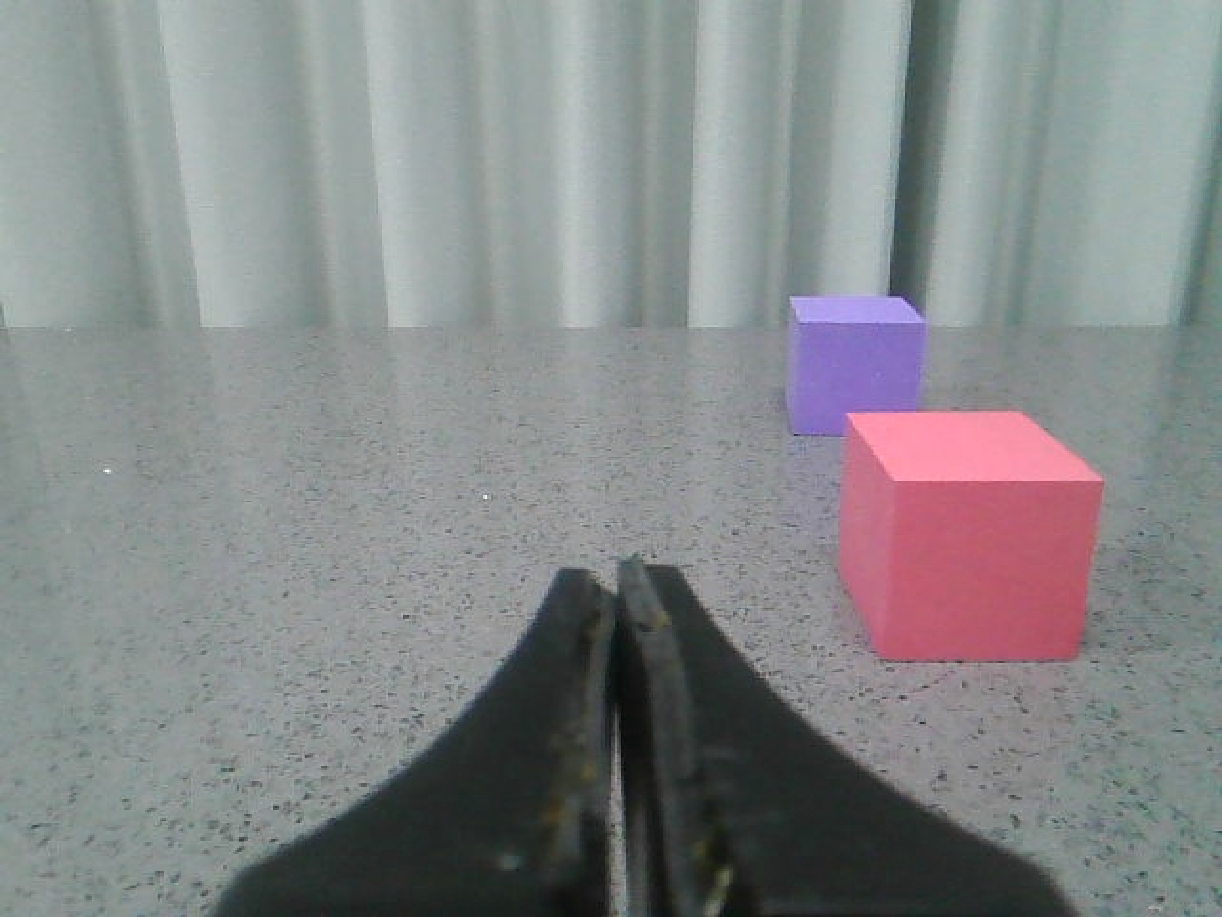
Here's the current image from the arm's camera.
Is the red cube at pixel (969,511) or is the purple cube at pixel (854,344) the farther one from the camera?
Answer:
the purple cube
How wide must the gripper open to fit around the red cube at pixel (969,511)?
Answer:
3.2 inches
